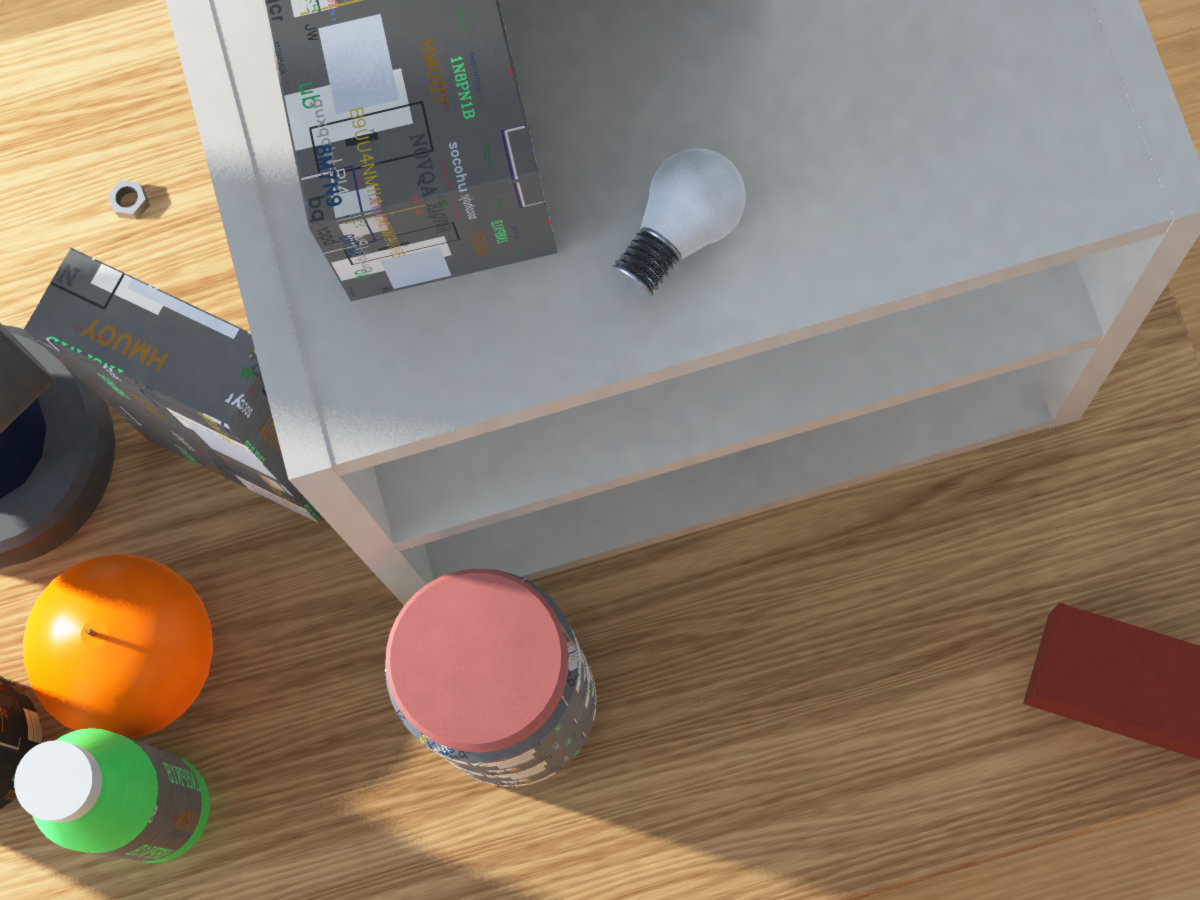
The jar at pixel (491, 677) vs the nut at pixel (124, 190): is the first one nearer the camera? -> yes
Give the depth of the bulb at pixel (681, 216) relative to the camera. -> It's about 67.3 centimeters away.
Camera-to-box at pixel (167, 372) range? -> Roughly 80.5 centimeters from the viewpoint.
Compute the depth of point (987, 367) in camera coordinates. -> That's 82.0 centimeters.
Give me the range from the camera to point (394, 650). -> 80.9 centimeters from the camera.
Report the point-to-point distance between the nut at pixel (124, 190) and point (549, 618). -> Roughly 34.8 centimeters.
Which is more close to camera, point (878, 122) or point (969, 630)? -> Should be point (878, 122).
